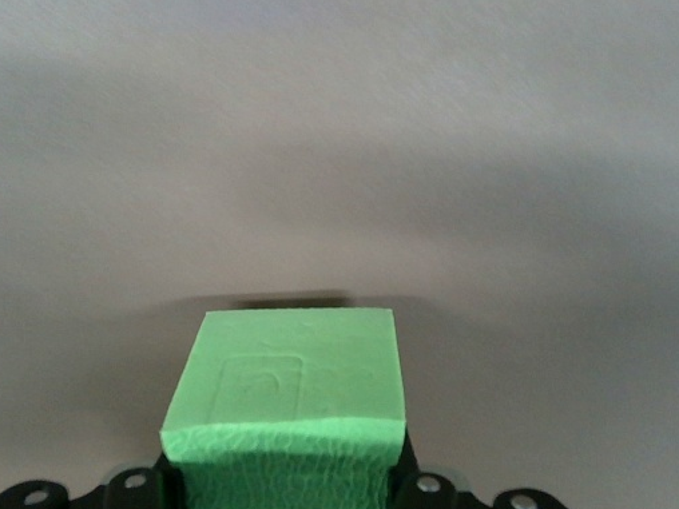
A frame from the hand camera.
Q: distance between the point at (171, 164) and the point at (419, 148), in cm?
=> Approximately 8.3cm.
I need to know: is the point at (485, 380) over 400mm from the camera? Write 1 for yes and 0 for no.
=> 0
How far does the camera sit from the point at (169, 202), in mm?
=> That's 172mm.
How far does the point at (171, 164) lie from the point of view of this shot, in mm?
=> It's roughly 168mm from the lens.
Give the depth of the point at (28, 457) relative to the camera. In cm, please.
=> About 19.1cm.
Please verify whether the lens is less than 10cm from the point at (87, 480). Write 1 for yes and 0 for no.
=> 0
